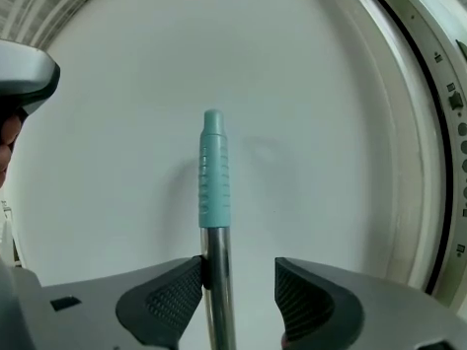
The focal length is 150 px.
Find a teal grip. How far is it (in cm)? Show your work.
Location: (213, 141)
Opposite edges: (198, 168), (228, 168)
Size in pixels = 228 - 198 = 30 px
Physical size ~ 2.1 cm
Depth = focal length * physical size / size in pixels = 150 * 2.1 / 30 = 10.5 cm
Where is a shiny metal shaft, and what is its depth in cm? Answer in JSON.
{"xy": [215, 239], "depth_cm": 9.5}
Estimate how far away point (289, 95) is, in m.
0.141
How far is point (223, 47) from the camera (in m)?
0.153
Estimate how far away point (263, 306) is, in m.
0.136
